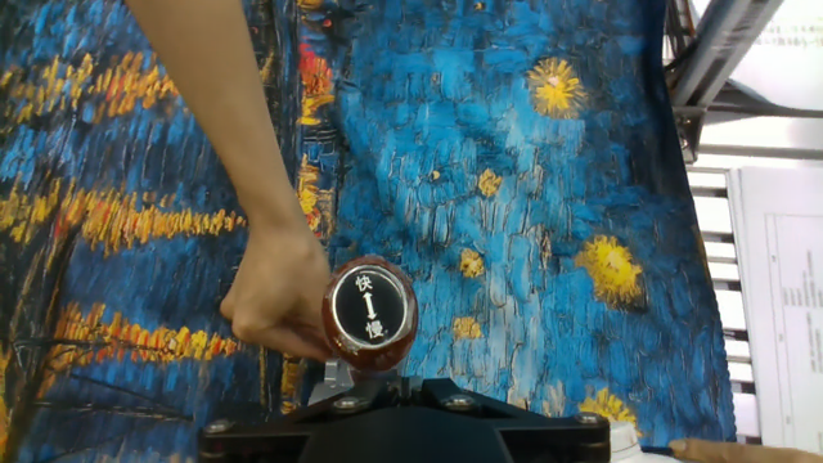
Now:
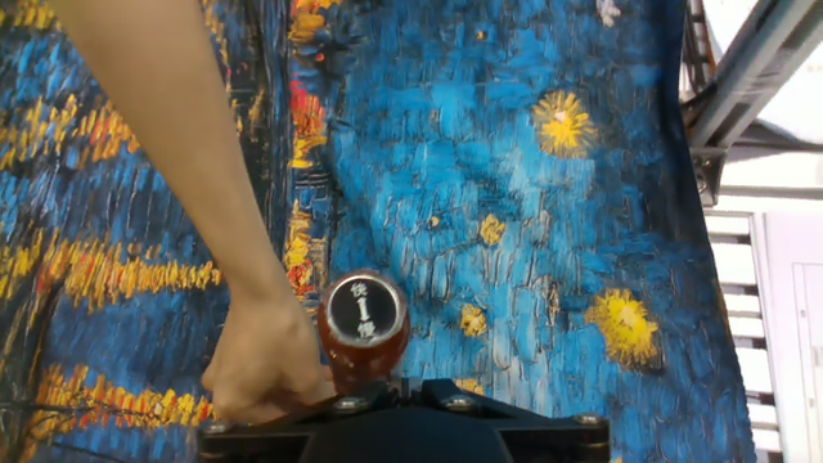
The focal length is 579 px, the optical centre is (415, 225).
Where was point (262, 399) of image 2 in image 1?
[280, 323]
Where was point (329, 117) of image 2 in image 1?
[337, 78]
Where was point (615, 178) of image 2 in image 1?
[603, 137]
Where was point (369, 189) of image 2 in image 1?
[374, 144]
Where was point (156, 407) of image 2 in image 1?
[170, 342]
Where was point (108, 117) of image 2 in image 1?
[124, 75]
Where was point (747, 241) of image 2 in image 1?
[724, 194]
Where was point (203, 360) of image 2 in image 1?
[216, 300]
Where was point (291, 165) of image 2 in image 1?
[300, 122]
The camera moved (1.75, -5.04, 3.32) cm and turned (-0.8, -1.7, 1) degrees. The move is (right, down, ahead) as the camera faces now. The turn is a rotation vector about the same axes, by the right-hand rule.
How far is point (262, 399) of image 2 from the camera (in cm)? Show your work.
In image 1: (280, 323)
Lens distortion: small
Without the rotation = (280, 323) rotated by (0.8, 1.7, -1) degrees = (300, 316)
Disparity in y = 316 - 399 = -83 px
Pixels from centre = 316 - 225 = 91 px
Depth = (focal length × move down - pixels from centre × move ahead) / disparity = (579 × (-5.04) - 91 × 3.32) / (-83) = (-2918.16 - 302.12) / (-83) = -3220.28 / (-83) = 38.8 cm
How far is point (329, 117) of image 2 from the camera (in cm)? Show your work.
In image 1: (337, 78)
Lens distortion: small
Without the rotation = (337, 78) rotated by (0.8, 1.7, -1) degrees = (352, 71)
Disparity in y = 71 - 117 = -46 px
Pixels from centre = 71 - 225 = -154 px
Depth = (focal length × move down - pixels from centre × move ahead) / disparity = (579 × (-5.04) - (-154) × 3.32) / (-46) = (-2918.16 - (-511.28)) / (-46) = -2406.88 / (-46) = 52.3 cm
